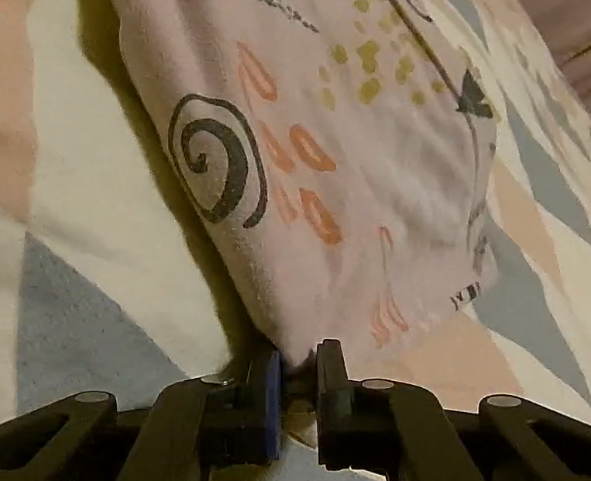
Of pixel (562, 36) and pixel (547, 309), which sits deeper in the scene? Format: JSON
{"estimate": "pixel (562, 36)"}

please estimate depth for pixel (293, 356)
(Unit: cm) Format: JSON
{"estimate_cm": 13.4}

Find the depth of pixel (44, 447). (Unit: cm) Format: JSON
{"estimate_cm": 7.0}

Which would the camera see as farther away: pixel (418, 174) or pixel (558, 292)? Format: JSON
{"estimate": "pixel (558, 292)"}

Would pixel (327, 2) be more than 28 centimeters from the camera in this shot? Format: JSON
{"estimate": false}

